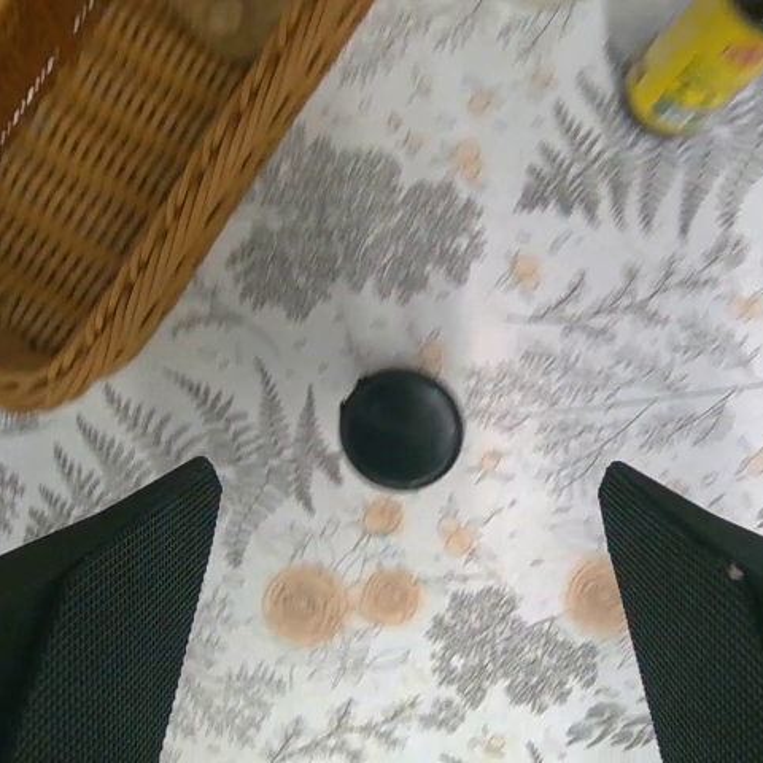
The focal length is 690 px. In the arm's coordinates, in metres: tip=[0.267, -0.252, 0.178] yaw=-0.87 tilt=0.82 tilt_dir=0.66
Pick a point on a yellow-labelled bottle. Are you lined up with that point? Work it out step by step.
Yellow-labelled bottle: at (728, 35)
Spot straight below the gripper: (403, 436)
Error right in the picture ≈ 0.111 m
Error up in the picture ≈ 0.136 m
Picture right, in the arm's axes = (cos(yaw), sin(yaw)) = (cos(-0.87), sin(-0.87)) = (0.645, -0.764)
Picture up, in the arm's axes = (-sin(yaw), cos(yaw)) = (0.764, 0.645)
Move = error right × picture right + error up × picture up = 0.111 × (0.645, -0.764) + 0.136 × (0.764, 0.645) = (0.175, 0.003) m
New position = tip + move = (0.267, -0.252) + (0.175, 0.003) = (0.442, -0.249) m
Length of the move = √(0.175² + 0.003²) = 0.175 m
Lined up (within 0.02 m)? 0.175 ≥ 0.02, so no
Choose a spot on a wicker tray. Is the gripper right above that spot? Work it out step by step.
Wicker tray: at (8, 150)
Spot straight below the gripper: (403, 436)
Error right in the picture ≈ -0.175 m
Error up in the picture ≈ 0.117 m
Picture right, in the arm's axes = (cos(yaw), sin(yaw)) = (cos(-0.87), sin(-0.87)) = (0.645, -0.764)
Picture up, in the arm's axes = (-sin(yaw), cos(yaw)) = (0.764, 0.645)
Move = error right × picture right + error up × picture up = -0.175 × (0.645, -0.764) + 0.117 × (0.764, 0.645) = (-0.023, 0.209) m
New position = tip + move = (0.267, -0.252) + (-0.023, 0.209) = (0.244, -0.043) m
Length of the move = √((-0.023)² + 0.209²) = 0.210 m
Lined up (within 0.02 m)? 0.210 ≥ 0.02, so no
